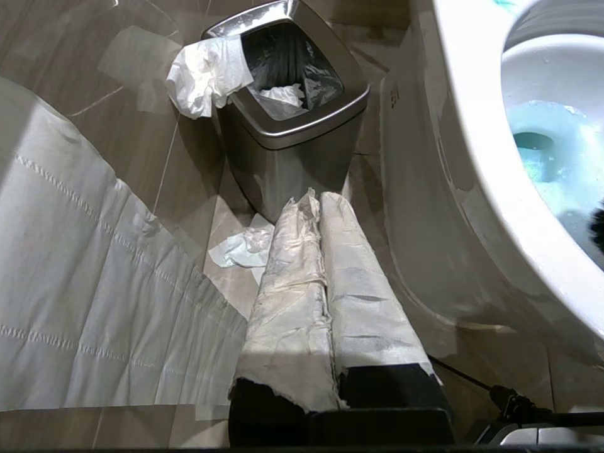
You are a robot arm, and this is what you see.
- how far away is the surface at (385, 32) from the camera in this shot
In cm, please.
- 100.9cm.
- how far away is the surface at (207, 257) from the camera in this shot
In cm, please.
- 79.9cm.
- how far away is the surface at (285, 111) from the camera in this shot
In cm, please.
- 58.9cm.
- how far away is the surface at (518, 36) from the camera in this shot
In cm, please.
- 47.1cm.
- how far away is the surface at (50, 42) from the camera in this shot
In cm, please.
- 27.6cm.
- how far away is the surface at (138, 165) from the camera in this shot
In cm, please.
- 44.4cm.
